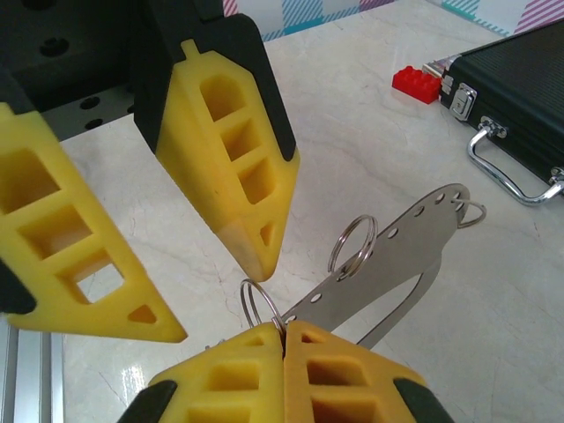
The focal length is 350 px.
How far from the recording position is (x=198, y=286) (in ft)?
1.08

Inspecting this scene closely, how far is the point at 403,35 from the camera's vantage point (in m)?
0.59

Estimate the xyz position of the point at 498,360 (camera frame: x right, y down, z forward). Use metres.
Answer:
(0.169, 0.114, 0.263)

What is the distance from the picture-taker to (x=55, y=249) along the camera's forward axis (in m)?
0.08

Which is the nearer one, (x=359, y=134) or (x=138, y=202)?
(x=138, y=202)

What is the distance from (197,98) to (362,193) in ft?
1.04

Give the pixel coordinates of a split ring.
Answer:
(262, 304)

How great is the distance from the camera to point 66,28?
0.260 ft

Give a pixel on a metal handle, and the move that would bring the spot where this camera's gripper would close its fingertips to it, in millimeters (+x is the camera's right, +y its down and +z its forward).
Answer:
(505, 180), offset (236, -69, 265)

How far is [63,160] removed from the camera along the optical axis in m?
0.07

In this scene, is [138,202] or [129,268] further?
[138,202]

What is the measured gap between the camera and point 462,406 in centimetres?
24.7

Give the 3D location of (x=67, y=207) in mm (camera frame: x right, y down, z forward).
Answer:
(-44, -1, 72)

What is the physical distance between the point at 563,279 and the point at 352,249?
180 millimetres

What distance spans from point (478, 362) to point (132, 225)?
355 mm

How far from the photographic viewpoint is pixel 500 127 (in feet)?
1.23

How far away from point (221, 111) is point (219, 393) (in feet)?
0.23

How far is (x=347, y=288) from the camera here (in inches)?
4.42

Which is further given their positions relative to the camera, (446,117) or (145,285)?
(446,117)
